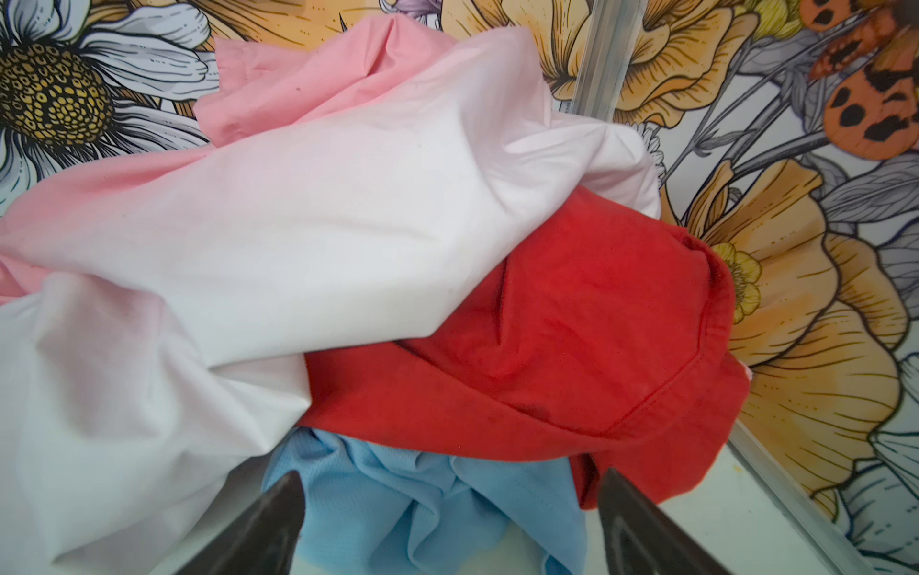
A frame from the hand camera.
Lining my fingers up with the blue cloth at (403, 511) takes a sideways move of 1.9 cm to the left.
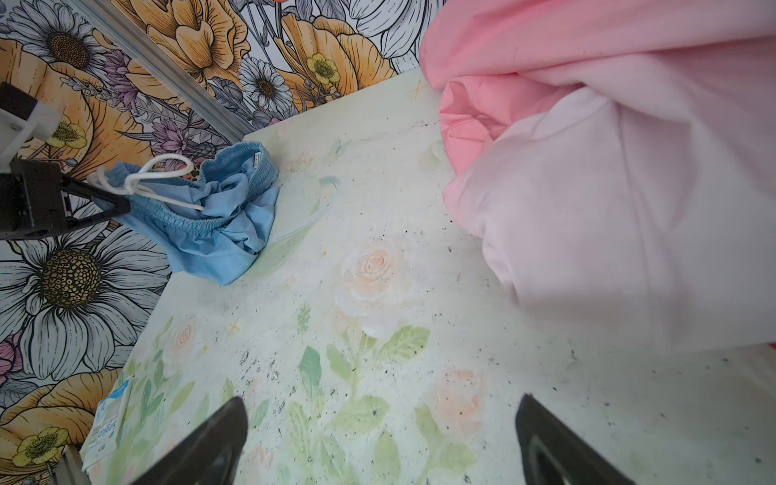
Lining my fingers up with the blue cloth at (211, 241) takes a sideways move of 27.0 cm to the left.
